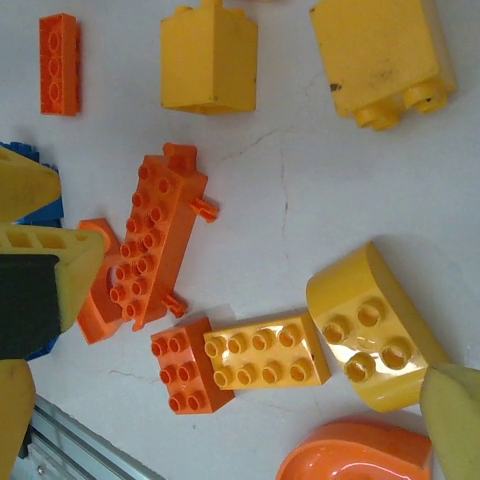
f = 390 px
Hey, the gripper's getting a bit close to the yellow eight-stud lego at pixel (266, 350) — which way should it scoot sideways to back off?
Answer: left
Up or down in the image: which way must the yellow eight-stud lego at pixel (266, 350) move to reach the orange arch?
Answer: down
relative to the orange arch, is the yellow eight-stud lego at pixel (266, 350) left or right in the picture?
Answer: left
